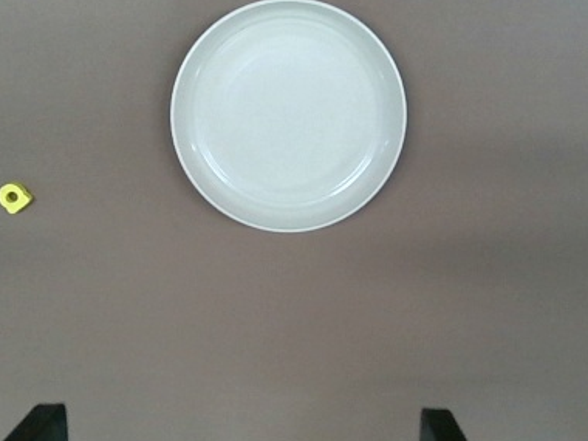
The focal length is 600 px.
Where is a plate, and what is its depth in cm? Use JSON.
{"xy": [290, 115], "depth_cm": 52.2}
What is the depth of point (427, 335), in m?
0.591
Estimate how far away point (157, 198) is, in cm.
55.0
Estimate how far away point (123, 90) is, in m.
0.521
